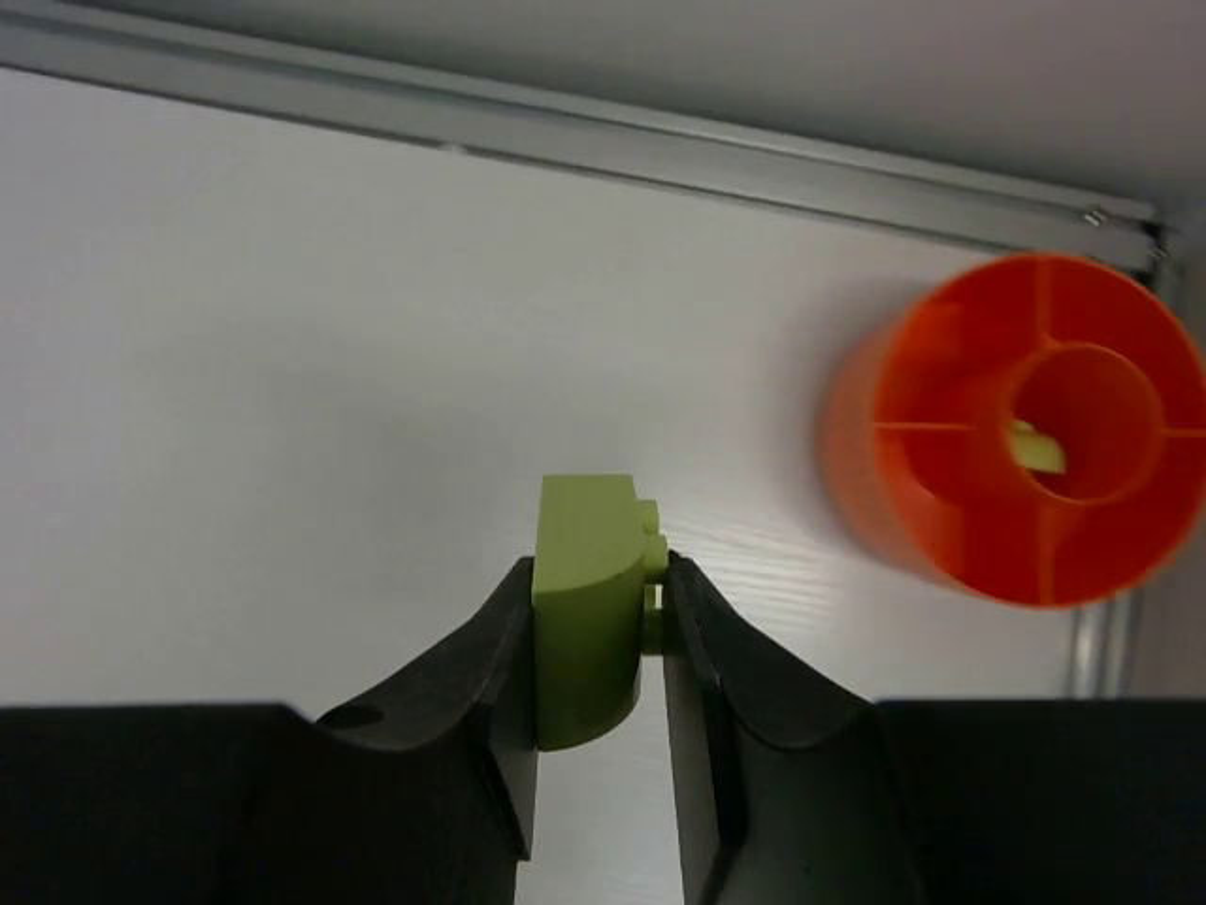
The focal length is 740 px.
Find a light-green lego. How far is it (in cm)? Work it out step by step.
Position in the image: (600, 547)
Endpoints: (600, 476), (600, 734)
Apparent size = 734 - 476 = 258 px
Real size ≈ 4.7 cm
Depth = focal length × real size / apparent size = 740 × 4.7 / 258 = 13.5 cm
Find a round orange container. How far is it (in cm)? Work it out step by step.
Position in the image: (1127, 476)
Endpoints: (1013, 257), (1013, 602)
Apparent size = 602 - 257 = 345 px
Real size ≈ 14.6 cm
Depth = focal length × real size / apparent size = 740 × 14.6 / 345 = 31.3 cm
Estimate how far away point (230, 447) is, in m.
0.386
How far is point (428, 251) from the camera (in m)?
0.396
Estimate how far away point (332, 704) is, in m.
0.381
